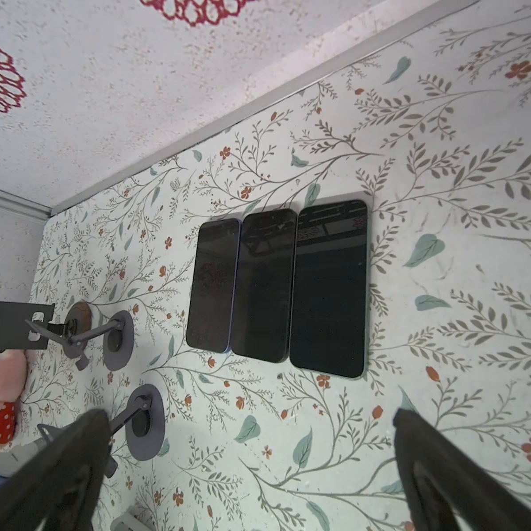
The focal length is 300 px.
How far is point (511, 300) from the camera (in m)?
0.200
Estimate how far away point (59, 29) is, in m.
0.347
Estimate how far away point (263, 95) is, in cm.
40.9
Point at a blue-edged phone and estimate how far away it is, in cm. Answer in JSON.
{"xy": [215, 264], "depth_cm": 35.9}
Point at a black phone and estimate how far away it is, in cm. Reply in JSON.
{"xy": [268, 231], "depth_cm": 32.2}
